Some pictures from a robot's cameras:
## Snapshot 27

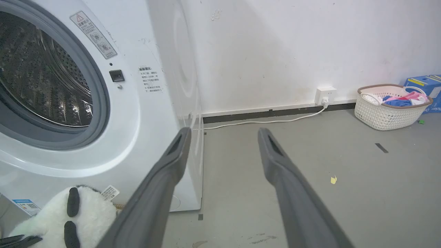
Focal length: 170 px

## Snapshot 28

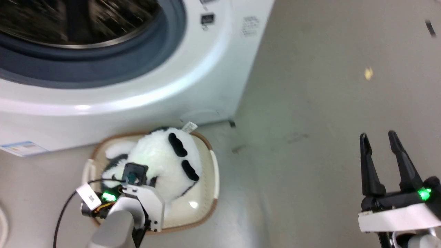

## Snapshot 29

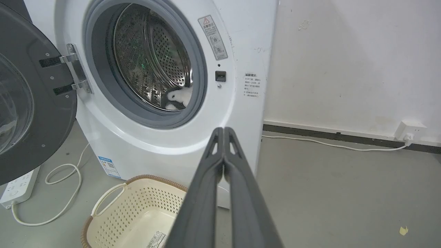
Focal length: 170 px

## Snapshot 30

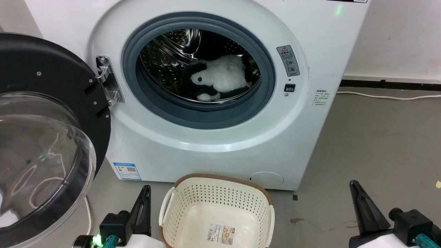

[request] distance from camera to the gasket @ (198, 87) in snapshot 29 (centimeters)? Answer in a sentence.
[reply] In camera coordinates, the gasket @ (198, 87) in snapshot 29 has a depth of 37.9 cm.
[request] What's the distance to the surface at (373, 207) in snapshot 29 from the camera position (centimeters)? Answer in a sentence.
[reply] Along the camera's viewing axis, the surface at (373, 207) in snapshot 29 is 57.4 cm out.
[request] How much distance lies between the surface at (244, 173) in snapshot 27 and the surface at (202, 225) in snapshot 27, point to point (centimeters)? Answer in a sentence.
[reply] Going straight from the surface at (244, 173) in snapshot 27 to the surface at (202, 225) in snapshot 27 covers 24.9 cm.
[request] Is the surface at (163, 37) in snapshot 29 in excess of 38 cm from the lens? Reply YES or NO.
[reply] YES
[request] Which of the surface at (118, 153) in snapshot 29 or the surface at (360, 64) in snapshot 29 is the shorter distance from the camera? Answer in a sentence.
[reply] Of the surface at (118, 153) in snapshot 29 and the surface at (360, 64) in snapshot 29, the shallower in depth is the surface at (118, 153) in snapshot 29.
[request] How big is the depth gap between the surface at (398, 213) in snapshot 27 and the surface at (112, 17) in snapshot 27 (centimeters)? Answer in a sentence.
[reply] The range offset of the surface at (398, 213) in snapshot 27 beyond the surface at (112, 17) in snapshot 27 is 24.9 cm.
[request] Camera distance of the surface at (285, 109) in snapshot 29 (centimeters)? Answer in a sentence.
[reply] The distance between the camera and the surface at (285, 109) in snapshot 29 comes out to 88.7 cm.
